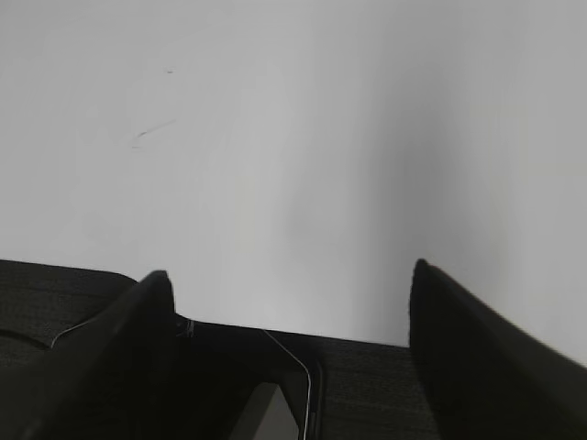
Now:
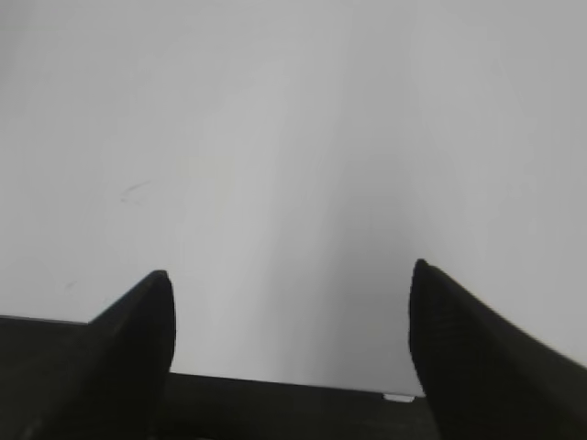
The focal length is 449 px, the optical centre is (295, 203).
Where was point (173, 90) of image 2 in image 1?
[183, 14]
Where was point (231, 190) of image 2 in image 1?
[251, 136]
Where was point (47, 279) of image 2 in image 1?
[72, 229]
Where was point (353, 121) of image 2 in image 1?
[389, 50]
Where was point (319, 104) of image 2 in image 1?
[350, 29]
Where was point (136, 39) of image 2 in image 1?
out of view
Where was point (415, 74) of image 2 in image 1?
out of view
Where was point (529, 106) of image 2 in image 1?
out of view
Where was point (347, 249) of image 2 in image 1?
[375, 203]
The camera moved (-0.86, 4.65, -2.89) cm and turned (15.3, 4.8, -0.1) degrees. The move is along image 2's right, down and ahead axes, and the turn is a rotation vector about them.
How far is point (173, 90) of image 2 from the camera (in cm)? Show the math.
In image 1: (183, 14)
Lens distortion: small
Corrected for the turn = (183, 14) rotated by (-15.3, -4.8, 0.1) degrees = (152, 141)
Parallax in y = 141 - 90 = 51 px
Pixels from centre = 141 - 203 = -62 px
Depth = (focal length * move down - pixels from centre * move ahead) / parallax = (449 * 4.65 - (-62) * (-2.89)) / 51 = (2087.85 - 179.18) / 51 = 1908.67 / 51 = 37.4 cm
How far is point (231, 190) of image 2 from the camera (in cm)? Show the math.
In image 1: (251, 136)
Lens distortion: small
Corrected for the turn = (251, 136) rotated by (-15.3, -4.8, 0.1) degrees = (213, 257)
Parallax in y = 257 - 190 = 67 px
Pixels from centre = 257 - 203 = 54 px
Depth = (focal length * move down - pixels from centre * move ahead) / parallax = (449 * 4.65 - 54 * (-2.89)) / 67 = (2087.85 - (-156.06)) / 67 = 2243.91 / 67 = 33.5 cm
